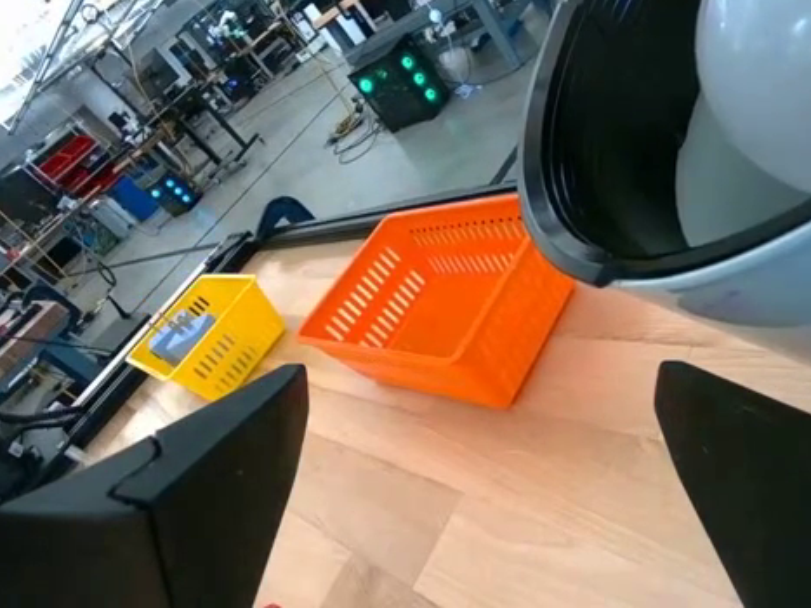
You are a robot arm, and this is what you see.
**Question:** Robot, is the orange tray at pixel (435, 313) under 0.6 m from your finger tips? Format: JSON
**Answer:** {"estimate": true}

